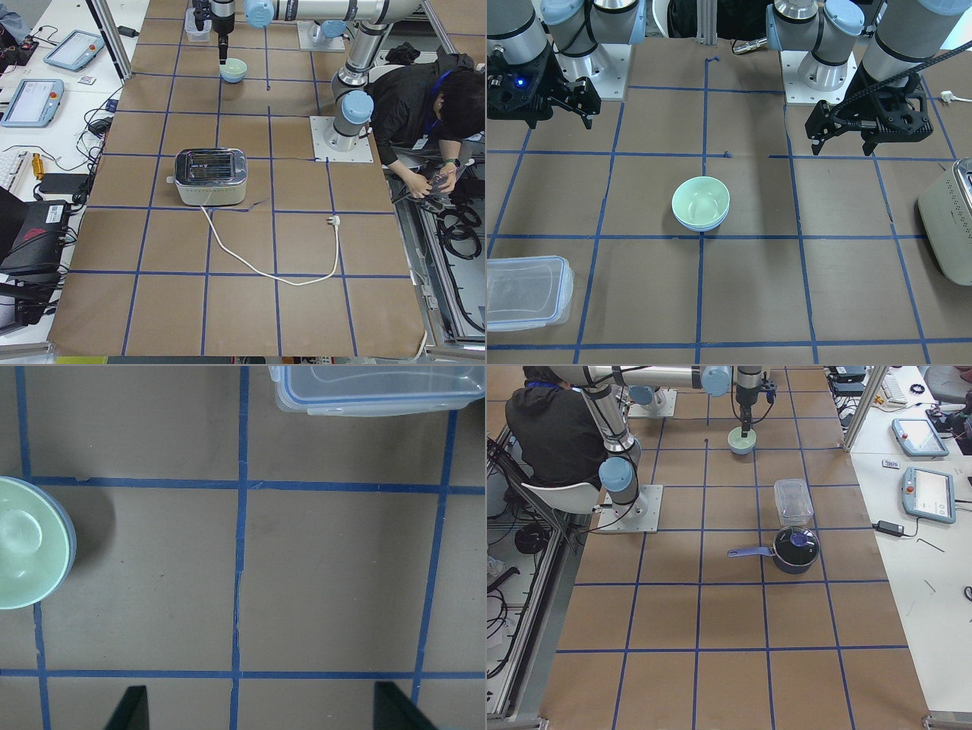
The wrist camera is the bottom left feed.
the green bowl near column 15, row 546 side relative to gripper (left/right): Left.
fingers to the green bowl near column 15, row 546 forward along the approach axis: 10.8 inches.
